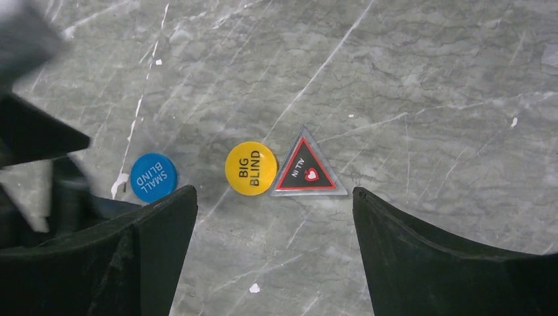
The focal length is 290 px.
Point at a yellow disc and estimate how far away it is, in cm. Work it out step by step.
Pixel: (251, 164)
Edges: (251, 141), (251, 195)
Size in pixels = 195 - 141 = 54 px
Actual size ~ 4.9 cm
Depth = focal length * actual size / size in pixels = 290 * 4.9 / 54 = 26.3 cm
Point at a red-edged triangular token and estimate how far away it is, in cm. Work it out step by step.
Pixel: (306, 177)
Edges: (307, 130), (308, 194)
Size in pixels = sqrt((308 - 307)**2 + (194 - 130)**2) = 64 px
Actual size ~ 5.8 cm
Depth = focal length * actual size / size in pixels = 290 * 5.8 / 64 = 26.3 cm
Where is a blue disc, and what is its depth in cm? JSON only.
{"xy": [154, 178], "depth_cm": 28.3}
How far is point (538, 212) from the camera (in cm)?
22.3
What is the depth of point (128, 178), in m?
0.295
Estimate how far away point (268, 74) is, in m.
0.270
